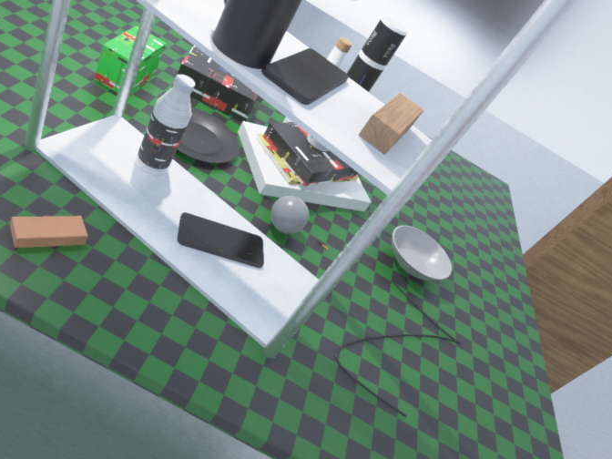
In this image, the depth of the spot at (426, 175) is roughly 53.0 centimeters.
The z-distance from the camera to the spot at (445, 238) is 121.1 centimeters.
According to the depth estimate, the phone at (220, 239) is 82.3 centimeters from the camera.
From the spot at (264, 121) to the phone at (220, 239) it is 44.2 centimeters.
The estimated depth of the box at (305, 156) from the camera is 100.8 centimeters.
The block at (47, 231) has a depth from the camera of 66.6 centimeters.
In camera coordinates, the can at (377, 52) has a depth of 91.5 centimeters.
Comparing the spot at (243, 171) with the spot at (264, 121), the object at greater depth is the spot at (264, 121).
